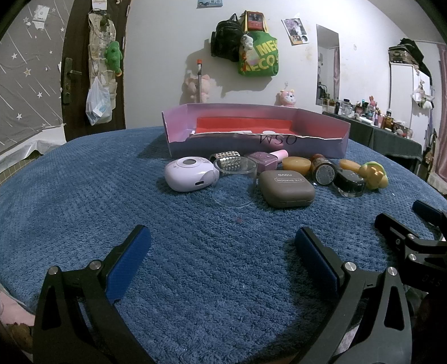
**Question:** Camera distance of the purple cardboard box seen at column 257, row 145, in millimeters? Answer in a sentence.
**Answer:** Looking through the camera, the purple cardboard box seen at column 257, row 145 is about 239 millimeters away.

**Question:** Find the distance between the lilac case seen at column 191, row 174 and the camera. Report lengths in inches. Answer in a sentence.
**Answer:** The estimated depth of the lilac case seen at column 191, row 174 from the camera is 6.3 inches.

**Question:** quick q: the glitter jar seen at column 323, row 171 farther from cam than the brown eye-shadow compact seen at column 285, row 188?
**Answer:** Yes

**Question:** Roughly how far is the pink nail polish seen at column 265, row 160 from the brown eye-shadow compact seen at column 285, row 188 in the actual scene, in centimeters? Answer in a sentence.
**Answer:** As the crow flies, the pink nail polish seen at column 265, row 160 to the brown eye-shadow compact seen at column 285, row 188 is 6.4 centimeters.

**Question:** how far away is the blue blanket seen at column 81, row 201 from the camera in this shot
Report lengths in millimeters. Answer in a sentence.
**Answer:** The camera is separated from the blue blanket seen at column 81, row 201 by 139 millimeters.

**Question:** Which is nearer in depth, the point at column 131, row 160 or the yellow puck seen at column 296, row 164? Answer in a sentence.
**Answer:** When the point at column 131, row 160 and the yellow puck seen at column 296, row 164 are compared by distance to the camera, the closer is the yellow puck seen at column 296, row 164.

